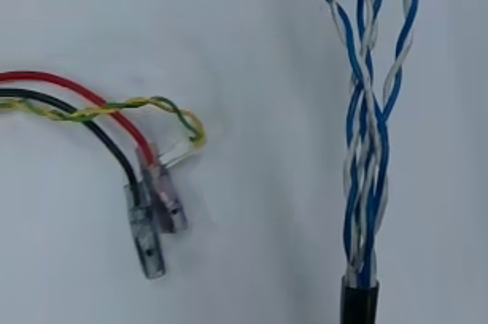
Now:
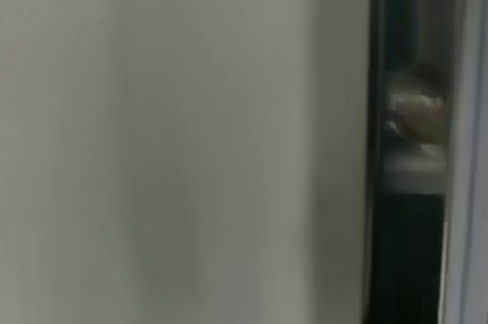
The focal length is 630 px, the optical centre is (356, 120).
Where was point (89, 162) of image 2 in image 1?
out of view
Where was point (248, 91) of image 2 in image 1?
out of view
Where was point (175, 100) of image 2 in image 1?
out of view
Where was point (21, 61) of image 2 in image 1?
out of view
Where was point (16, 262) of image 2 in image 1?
out of view
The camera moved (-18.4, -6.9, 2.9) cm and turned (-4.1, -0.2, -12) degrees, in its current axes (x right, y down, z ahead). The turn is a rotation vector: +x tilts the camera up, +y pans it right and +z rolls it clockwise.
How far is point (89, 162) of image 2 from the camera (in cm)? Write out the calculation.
Same point in image 1: out of view, so can't triangulate
Estimated depth ≈ 11.5 cm
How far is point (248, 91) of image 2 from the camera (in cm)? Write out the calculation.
Same point in image 1: out of view, so can't triangulate
Estimated depth ≈ 11.1 cm
